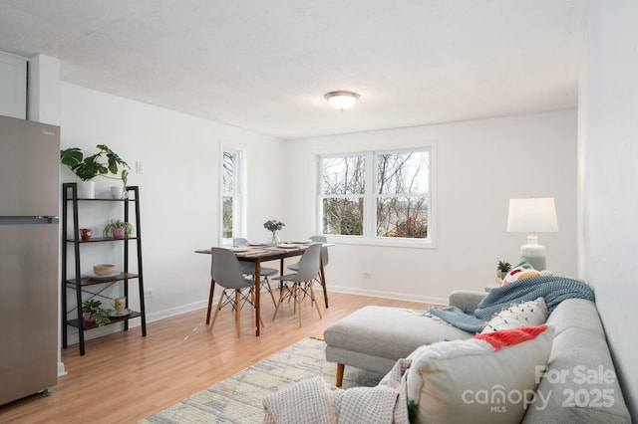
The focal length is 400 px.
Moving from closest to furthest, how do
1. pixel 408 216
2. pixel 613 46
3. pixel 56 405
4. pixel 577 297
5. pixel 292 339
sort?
pixel 613 46, pixel 577 297, pixel 56 405, pixel 292 339, pixel 408 216

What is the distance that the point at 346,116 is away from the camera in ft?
16.7

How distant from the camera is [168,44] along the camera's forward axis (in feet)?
9.37

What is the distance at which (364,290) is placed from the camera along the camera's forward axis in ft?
19.6

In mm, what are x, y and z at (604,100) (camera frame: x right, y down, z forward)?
(1078, -423, 1521)

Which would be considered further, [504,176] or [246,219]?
[246,219]

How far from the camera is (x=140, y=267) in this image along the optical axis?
3988 mm

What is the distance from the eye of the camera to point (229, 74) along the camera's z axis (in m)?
3.48

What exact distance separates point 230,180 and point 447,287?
335 cm

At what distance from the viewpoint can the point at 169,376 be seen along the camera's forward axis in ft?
9.87

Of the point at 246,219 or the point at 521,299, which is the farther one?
the point at 246,219

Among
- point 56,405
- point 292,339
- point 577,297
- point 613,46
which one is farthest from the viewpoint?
point 292,339

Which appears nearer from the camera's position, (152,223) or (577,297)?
(577,297)

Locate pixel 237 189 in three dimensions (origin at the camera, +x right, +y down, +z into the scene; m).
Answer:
(-1.20, -0.33, 5.96)

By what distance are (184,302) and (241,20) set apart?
11.6 ft

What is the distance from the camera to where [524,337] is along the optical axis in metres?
1.22

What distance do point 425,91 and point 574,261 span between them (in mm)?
2654

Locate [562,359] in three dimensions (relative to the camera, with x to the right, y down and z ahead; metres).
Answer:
(0.71, 0.43, 1.18)

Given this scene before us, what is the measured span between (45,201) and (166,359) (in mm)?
1553

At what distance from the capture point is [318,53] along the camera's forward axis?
2998mm

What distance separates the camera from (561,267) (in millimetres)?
4668

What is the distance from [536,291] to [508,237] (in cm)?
289

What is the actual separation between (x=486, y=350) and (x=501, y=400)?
128 millimetres
